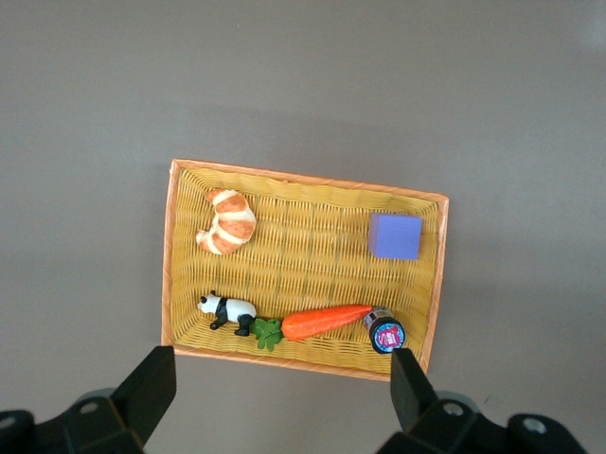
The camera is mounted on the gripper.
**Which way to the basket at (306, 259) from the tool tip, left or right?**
Right.

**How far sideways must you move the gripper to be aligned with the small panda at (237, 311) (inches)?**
Left: 3.8 in.

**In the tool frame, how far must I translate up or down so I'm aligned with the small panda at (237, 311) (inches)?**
Down: 3.8 in.

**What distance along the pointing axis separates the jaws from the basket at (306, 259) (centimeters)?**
Roughly 42.2 cm.

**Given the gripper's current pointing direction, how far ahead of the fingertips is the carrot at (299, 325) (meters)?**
Roughly 0.389 m.

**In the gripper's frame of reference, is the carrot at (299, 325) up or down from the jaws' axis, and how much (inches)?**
Down: 4.6 in.

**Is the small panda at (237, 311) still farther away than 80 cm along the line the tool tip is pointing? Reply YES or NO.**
NO.

